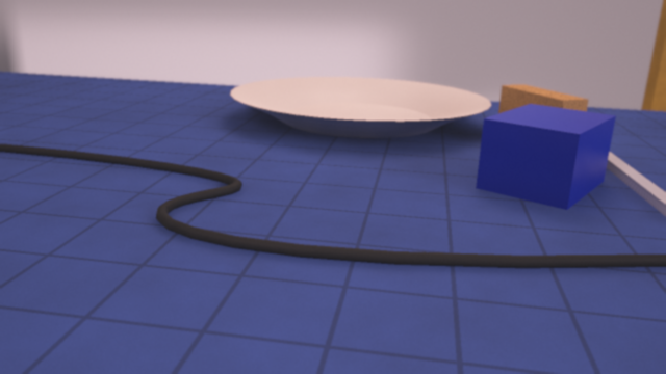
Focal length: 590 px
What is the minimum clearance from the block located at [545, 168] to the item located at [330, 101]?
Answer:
0.054m
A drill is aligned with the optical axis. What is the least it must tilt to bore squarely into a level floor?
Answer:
72 degrees
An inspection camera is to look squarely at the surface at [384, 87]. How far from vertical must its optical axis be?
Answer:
25 degrees
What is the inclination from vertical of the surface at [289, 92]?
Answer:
66 degrees
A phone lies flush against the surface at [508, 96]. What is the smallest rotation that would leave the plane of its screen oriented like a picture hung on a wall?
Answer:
0 degrees
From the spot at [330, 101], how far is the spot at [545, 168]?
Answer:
0.286m
